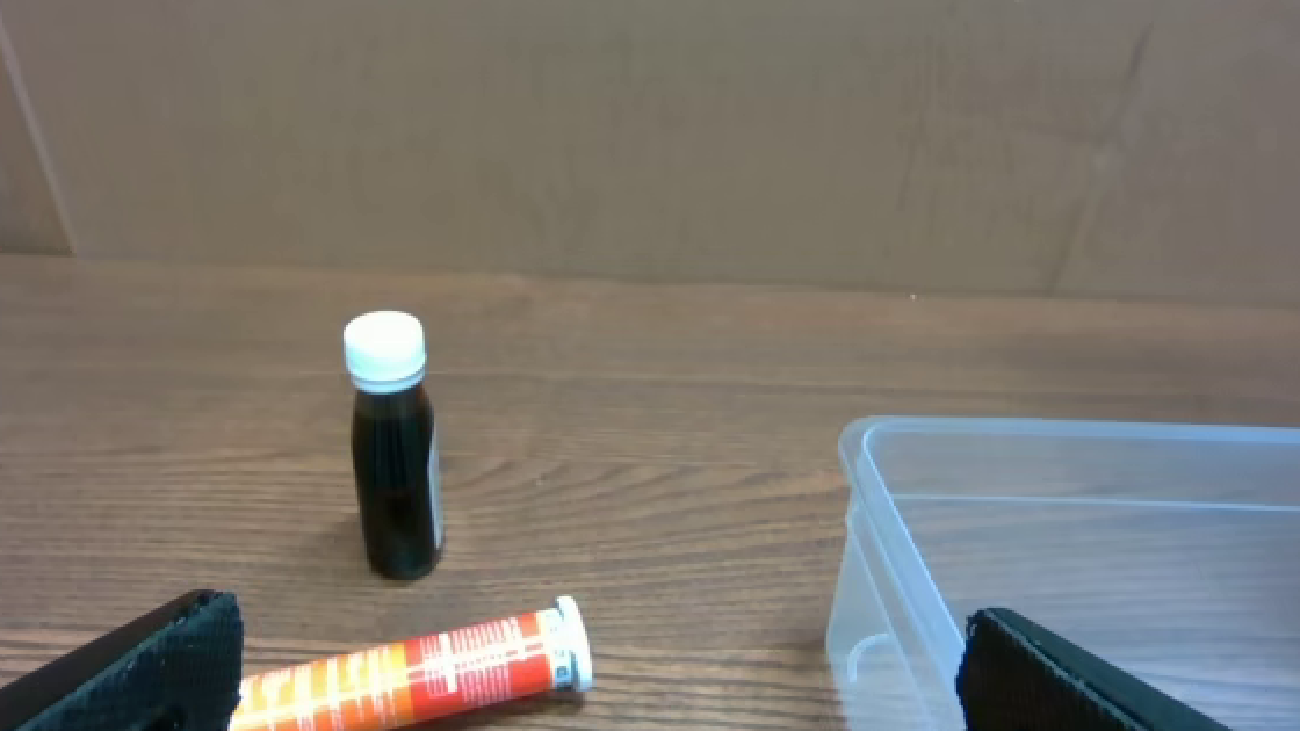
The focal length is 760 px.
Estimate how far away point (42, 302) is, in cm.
54.2
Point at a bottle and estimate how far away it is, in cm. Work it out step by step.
Pixel: (393, 437)
Edge pixels: (354, 449), (435, 441)
Size in pixels = sqrt((435 - 354)**2 + (449 - 441)**2) = 81 px
Real size ~ 3.1 cm
Depth = focal length * real size / size in pixels = 760 * 3.1 / 81 = 29.1 cm
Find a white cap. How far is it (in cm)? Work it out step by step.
Pixel: (381, 333)
Edge pixels: (347, 356), (424, 347)
Size in pixels = sqrt((424 - 347)**2 + (356 - 347)**2) = 78 px
Real size ~ 2.8 cm
Depth = focal length * real size / size in pixels = 760 * 2.8 / 78 = 27.3 cm
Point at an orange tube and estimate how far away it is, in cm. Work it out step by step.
Pixel: (326, 701)
Edge pixels: (388, 646), (405, 723)
Size in pixels = sqrt((405 - 388)**2 + (723 - 646)**2) = 79 px
Real size ~ 2.6 cm
Depth = focal length * real size / size in pixels = 760 * 2.6 / 79 = 25.0 cm
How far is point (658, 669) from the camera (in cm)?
29.2
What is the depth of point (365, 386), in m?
0.285
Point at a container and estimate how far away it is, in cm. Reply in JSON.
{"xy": [1145, 532], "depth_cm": 29.4}
